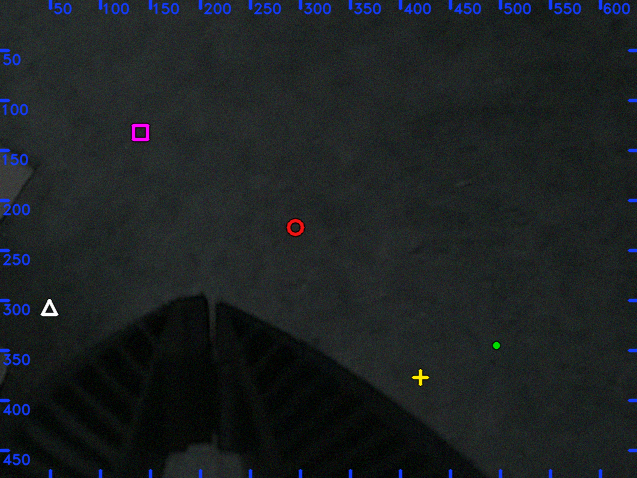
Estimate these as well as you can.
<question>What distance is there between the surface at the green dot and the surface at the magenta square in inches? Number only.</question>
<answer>4.5</answer>
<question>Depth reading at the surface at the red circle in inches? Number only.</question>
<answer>10.5</answer>
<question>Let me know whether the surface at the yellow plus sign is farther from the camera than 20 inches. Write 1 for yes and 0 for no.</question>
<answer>0</answer>
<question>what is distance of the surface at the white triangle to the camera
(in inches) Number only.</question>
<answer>10.7</answer>
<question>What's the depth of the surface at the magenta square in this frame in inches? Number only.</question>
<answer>10.5</answer>
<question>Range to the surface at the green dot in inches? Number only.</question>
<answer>10.6</answer>
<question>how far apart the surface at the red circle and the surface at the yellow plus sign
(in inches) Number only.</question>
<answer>2.1</answer>
